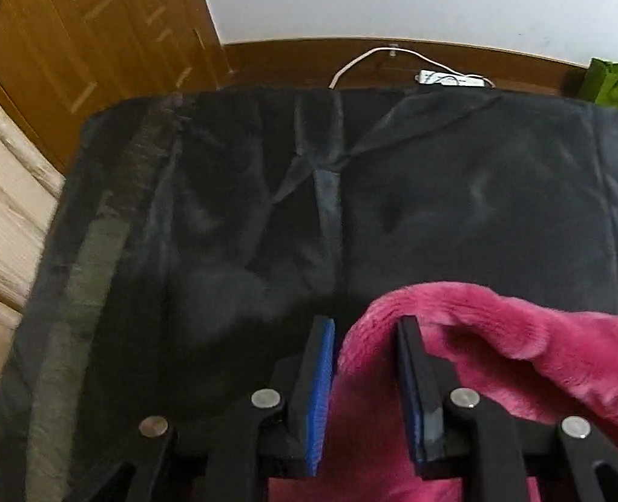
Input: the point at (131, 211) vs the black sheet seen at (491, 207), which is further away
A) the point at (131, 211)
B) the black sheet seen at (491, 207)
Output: A
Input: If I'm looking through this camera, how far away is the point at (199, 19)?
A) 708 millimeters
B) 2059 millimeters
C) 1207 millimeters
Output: C
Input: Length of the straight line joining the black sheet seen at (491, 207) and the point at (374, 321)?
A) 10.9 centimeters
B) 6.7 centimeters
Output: A
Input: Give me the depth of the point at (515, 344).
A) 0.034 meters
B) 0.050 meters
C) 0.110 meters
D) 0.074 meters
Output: C
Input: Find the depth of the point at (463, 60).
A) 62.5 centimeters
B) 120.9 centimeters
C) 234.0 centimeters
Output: B
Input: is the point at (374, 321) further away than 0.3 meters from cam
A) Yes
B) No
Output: B
